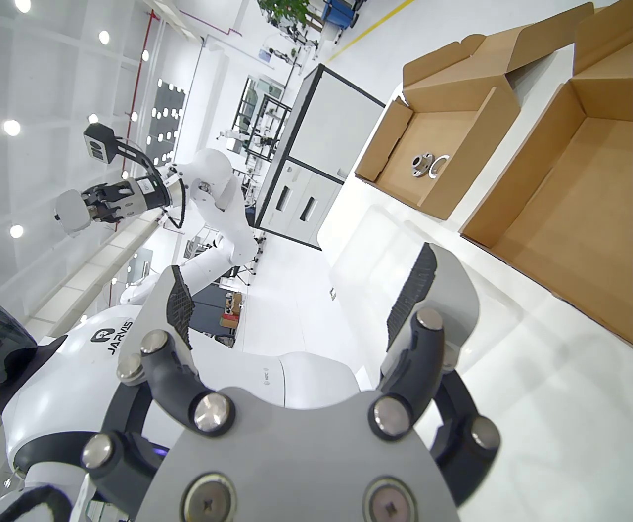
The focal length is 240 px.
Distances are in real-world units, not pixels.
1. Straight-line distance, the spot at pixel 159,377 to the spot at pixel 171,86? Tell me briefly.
The distance is about 697.0 cm.
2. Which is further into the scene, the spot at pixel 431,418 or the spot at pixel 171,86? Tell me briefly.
The spot at pixel 171,86 sits farther back.
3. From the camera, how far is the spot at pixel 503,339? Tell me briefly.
28.5 cm from the camera.
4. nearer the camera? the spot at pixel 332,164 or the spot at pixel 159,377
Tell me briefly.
The spot at pixel 159,377, by the look of it.
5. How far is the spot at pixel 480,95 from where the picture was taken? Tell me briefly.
That's 38.2 cm.
